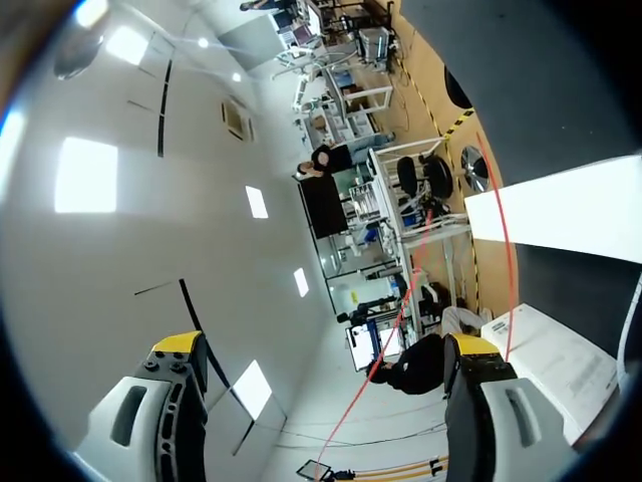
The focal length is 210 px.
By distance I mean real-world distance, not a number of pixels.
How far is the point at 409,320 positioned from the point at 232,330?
6.241 ft

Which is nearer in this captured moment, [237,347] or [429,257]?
[237,347]

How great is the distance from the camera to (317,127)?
3989 mm

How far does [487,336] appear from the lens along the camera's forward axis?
24.3cm

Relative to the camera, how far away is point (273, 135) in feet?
14.607

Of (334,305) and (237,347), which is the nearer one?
(237,347)

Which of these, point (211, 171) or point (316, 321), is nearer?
point (211, 171)

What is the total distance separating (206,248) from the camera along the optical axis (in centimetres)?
207.2

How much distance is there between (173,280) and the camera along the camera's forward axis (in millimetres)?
1496

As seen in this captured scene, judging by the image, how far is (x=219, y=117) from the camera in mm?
2736

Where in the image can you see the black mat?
[542,70]

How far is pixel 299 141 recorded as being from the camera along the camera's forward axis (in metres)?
4.407

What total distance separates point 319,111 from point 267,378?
506.5cm

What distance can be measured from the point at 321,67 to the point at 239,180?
2.143 metres

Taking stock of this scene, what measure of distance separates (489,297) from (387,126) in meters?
3.030

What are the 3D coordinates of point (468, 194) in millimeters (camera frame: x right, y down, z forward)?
(1232, -443, 1484)

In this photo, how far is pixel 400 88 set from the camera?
1904mm

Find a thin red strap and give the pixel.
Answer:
[511,271]

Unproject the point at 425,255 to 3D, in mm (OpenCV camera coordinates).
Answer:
(1717, 170, 3360)
